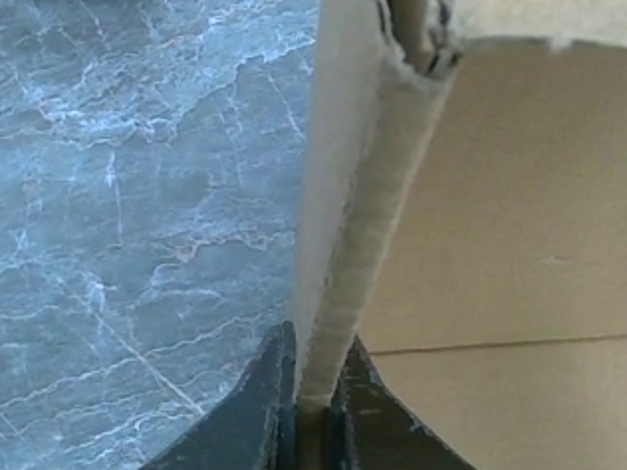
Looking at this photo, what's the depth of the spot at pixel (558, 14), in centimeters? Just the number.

6.1

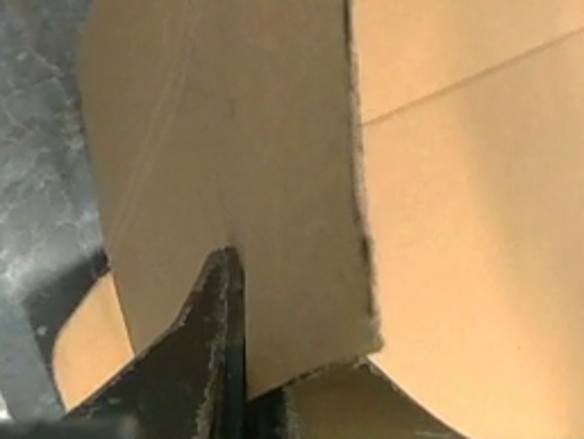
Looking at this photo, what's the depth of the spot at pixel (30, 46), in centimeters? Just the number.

26.1

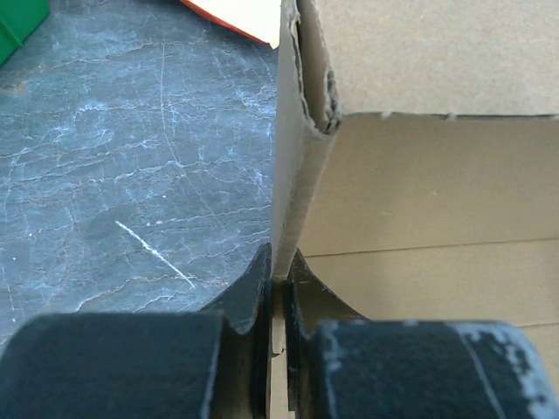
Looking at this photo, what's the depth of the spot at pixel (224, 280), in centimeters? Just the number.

22.3

